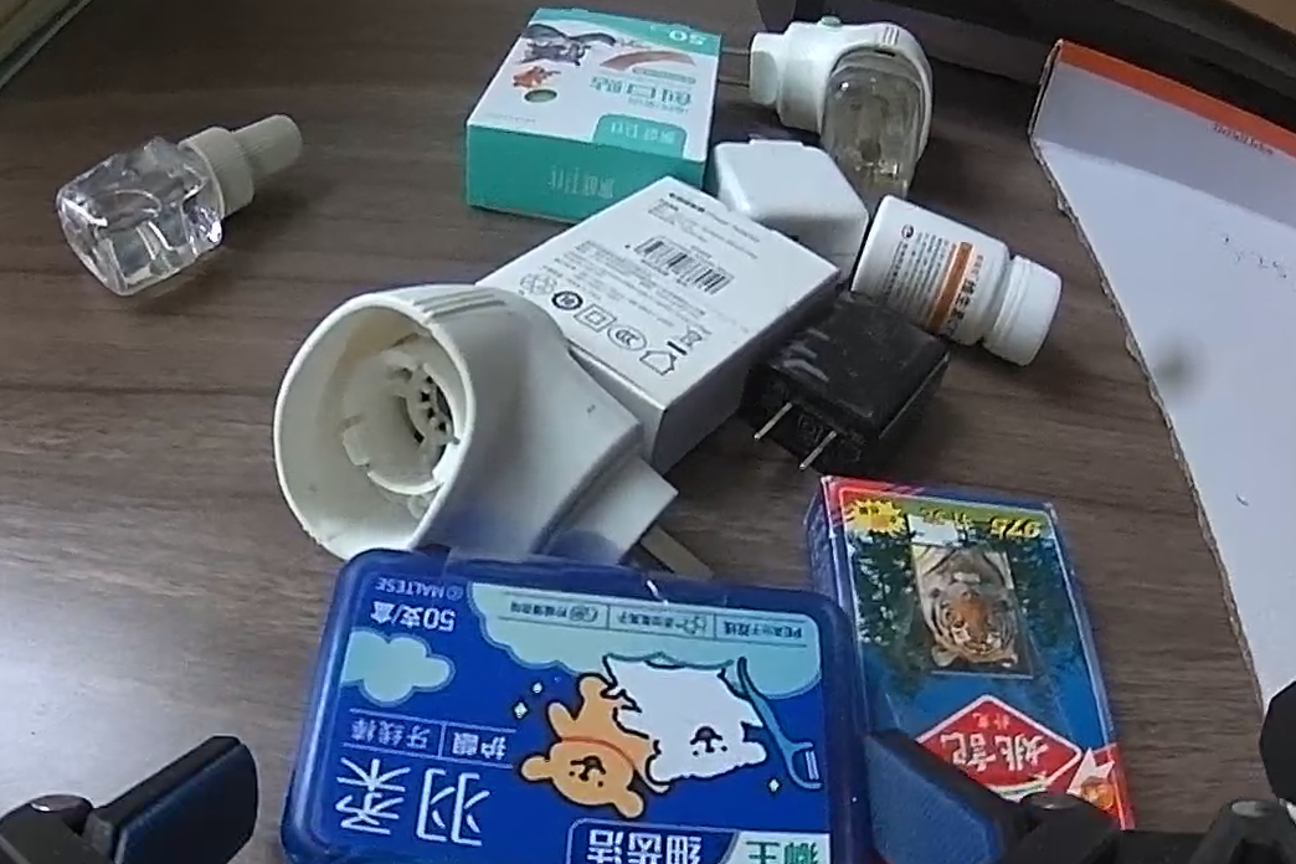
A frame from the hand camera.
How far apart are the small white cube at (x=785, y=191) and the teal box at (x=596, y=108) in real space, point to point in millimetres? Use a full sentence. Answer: Between the small white cube at (x=785, y=191) and the teal box at (x=596, y=108), the distance is 63 millimeters.
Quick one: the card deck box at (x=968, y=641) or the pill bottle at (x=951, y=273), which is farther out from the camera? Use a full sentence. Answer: In this photo, of the pill bottle at (x=951, y=273) and the card deck box at (x=968, y=641), the more distant one is the pill bottle.
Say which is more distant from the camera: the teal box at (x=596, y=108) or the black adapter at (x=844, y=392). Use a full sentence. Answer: For the teal box at (x=596, y=108) versus the black adapter at (x=844, y=392), the deeper object is the teal box.
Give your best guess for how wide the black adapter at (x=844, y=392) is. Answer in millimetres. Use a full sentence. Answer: The real width of the black adapter at (x=844, y=392) is roughly 33 millimeters.
